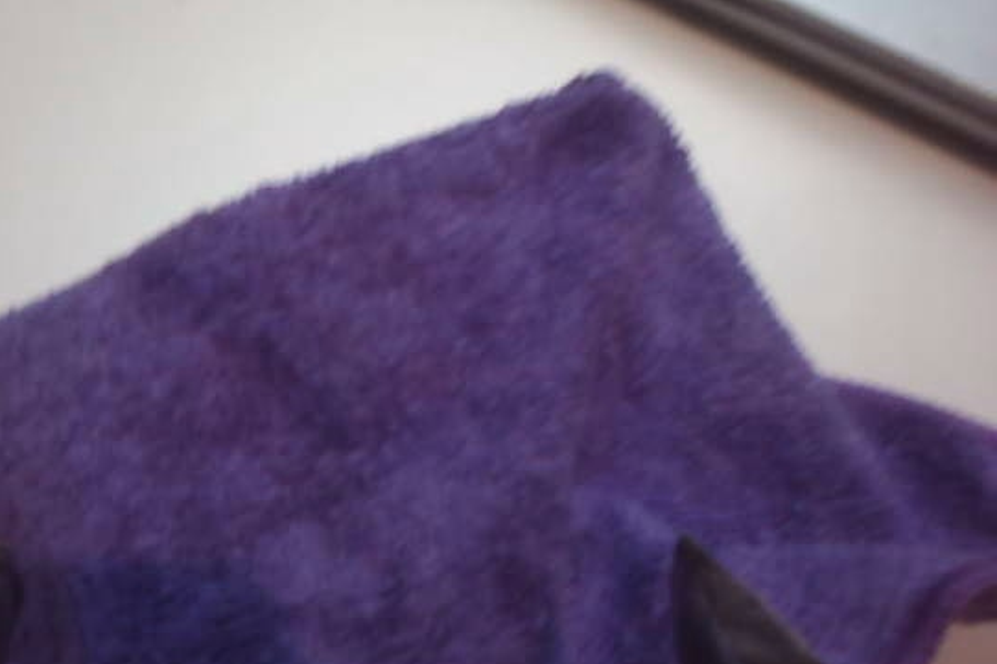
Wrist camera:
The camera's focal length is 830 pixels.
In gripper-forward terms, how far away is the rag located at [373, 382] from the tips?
About 42 mm.
